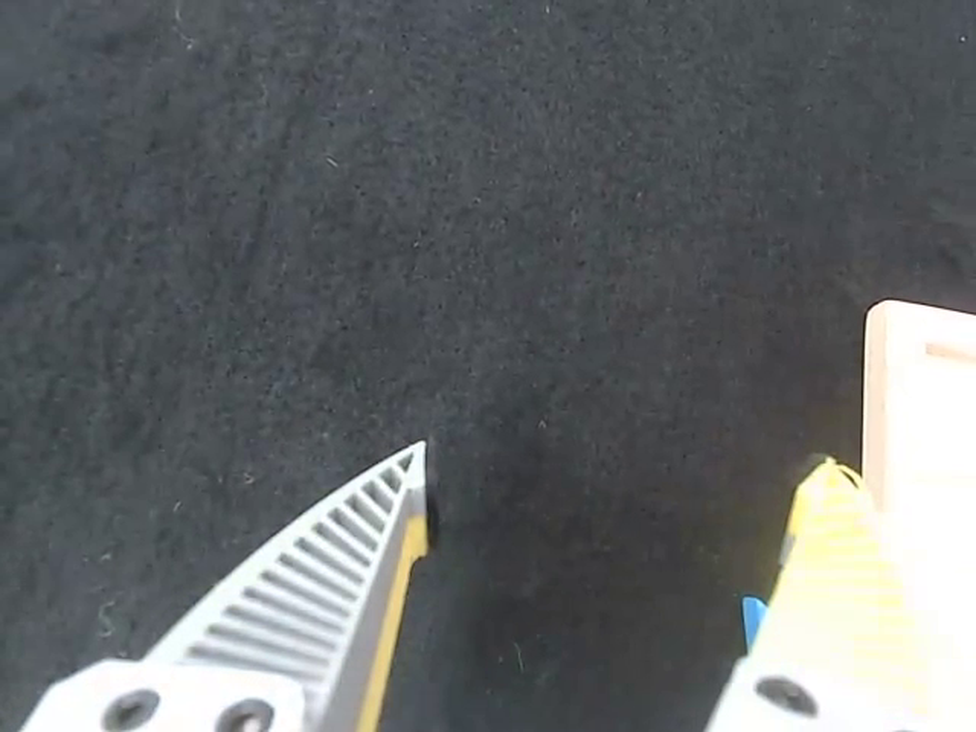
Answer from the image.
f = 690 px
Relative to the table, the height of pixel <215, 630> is 7 cm.
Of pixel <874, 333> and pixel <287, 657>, pixel <874, 333> is lower.
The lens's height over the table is 17 cm.
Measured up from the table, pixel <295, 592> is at 7 cm.
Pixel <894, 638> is 8 cm above the table.
